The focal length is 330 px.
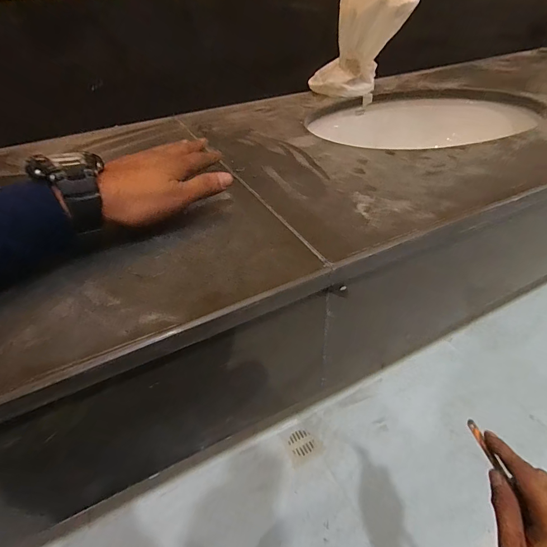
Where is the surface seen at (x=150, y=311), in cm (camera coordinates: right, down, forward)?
(-9.3, 2.8, 24.7)

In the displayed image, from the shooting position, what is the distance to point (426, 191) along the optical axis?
360 mm

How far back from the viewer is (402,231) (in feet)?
0.993

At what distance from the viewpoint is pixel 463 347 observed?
114.0cm

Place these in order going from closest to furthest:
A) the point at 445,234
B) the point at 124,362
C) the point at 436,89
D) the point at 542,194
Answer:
the point at 124,362, the point at 445,234, the point at 542,194, the point at 436,89

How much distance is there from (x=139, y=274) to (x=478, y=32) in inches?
48.94

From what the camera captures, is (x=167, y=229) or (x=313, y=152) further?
(x=313, y=152)

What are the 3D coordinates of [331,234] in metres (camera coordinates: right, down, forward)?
(0.054, -0.037, 0.307)

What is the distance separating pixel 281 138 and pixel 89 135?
36.4cm

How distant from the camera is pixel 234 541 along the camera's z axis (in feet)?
2.602

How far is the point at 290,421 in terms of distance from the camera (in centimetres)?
100.4

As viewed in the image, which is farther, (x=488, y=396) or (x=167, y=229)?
(x=488, y=396)

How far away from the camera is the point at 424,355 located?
45.50 inches

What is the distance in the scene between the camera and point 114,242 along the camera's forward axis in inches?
12.42

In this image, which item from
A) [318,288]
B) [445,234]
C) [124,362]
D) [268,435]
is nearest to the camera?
[124,362]

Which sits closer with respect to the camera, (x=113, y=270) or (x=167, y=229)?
(x=113, y=270)

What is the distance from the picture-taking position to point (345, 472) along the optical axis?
2.884ft

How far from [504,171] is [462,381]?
34.69 inches

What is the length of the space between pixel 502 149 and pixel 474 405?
854mm

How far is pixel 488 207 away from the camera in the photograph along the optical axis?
0.326 m

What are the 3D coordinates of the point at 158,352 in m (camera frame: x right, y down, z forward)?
(-0.082, 0.057, 0.235)

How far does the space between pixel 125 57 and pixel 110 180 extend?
0.466 metres
